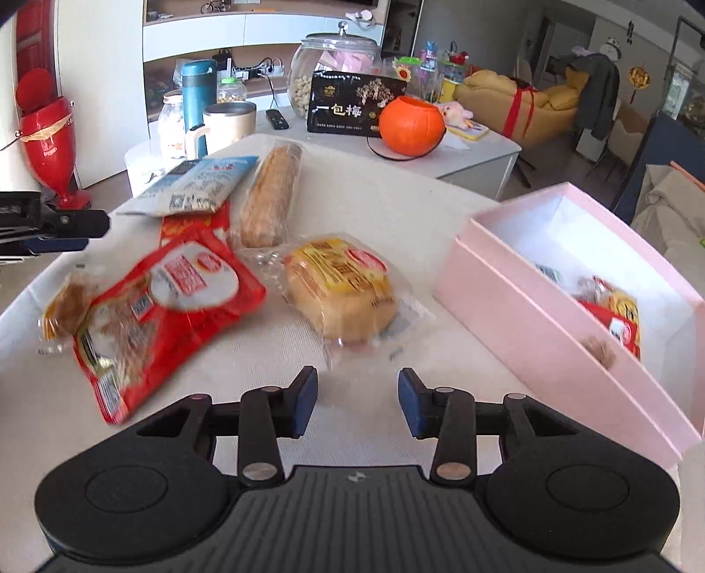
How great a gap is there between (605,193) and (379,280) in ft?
10.14

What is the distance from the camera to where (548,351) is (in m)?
0.16

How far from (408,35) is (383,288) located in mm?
2959

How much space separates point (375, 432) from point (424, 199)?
0.24 meters

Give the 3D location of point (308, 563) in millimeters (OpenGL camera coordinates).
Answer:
(-7, -37, -34)

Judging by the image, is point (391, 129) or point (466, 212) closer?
point (466, 212)

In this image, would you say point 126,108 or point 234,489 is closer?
point 234,489

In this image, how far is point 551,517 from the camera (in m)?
0.04

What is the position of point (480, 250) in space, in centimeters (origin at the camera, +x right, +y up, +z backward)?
(7.1, 2.7, -17.8)

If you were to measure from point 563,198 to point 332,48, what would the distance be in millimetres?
729

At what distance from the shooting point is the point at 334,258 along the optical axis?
6.51 inches

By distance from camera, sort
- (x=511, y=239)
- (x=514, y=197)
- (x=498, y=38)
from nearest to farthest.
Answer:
(x=511, y=239), (x=514, y=197), (x=498, y=38)

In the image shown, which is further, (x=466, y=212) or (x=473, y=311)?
(x=466, y=212)

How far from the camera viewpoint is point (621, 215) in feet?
4.60

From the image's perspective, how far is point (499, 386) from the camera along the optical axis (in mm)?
179

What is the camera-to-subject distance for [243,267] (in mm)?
191

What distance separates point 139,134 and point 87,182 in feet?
1.20

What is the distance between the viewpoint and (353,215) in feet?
0.92

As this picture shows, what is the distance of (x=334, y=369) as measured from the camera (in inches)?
6.90

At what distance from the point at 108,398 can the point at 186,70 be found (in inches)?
21.16

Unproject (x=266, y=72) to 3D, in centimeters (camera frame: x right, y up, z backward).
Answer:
(-61.1, 151.8, -178.3)

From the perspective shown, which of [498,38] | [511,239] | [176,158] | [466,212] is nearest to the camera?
[511,239]

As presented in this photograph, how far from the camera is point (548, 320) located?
0.502 feet
